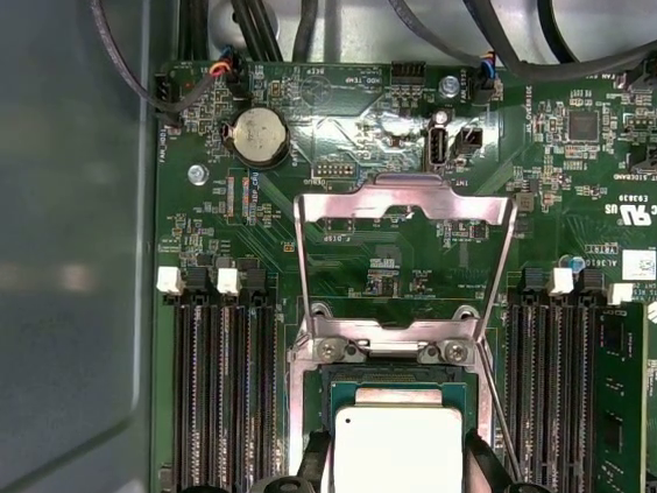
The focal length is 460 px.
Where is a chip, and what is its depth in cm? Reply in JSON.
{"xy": [584, 121], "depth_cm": 17.5}
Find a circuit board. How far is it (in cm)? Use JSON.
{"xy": [612, 171], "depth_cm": 17.5}
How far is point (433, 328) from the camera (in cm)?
16.8
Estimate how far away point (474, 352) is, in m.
0.171
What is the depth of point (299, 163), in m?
0.174
